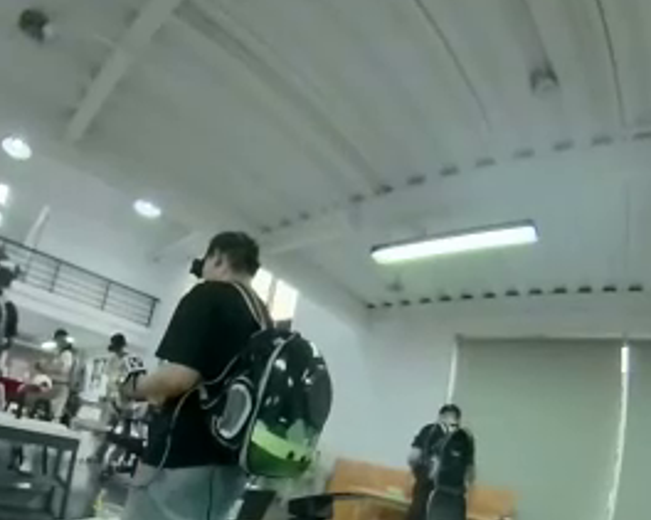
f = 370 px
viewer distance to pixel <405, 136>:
8.3ft.
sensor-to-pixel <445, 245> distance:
9.2ft.
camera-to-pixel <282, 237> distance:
11.7ft.
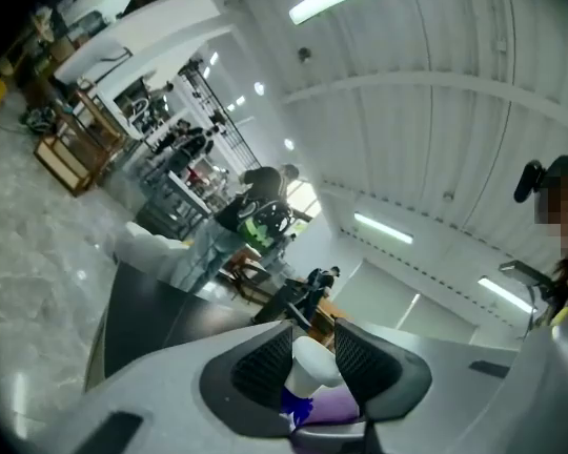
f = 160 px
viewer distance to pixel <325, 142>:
8.5ft.
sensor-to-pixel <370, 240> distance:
12.6ft.
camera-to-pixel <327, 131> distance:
7.7ft.
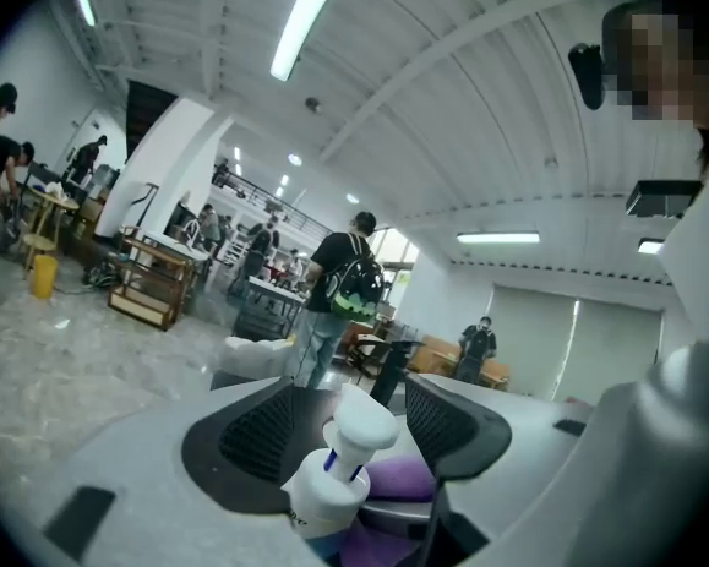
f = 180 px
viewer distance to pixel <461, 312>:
12.9ft.
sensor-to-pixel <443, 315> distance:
13.9ft.
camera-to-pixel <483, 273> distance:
12.5ft.
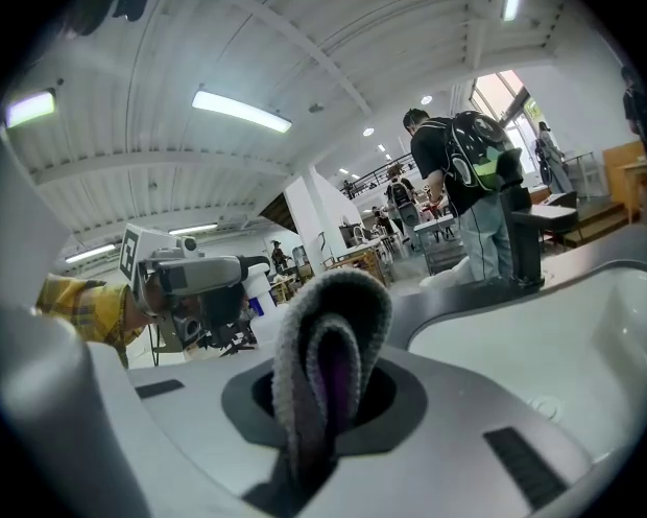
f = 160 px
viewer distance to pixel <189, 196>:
8.1ft.
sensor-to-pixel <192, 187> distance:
7.5ft.
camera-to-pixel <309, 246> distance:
11.9ft.
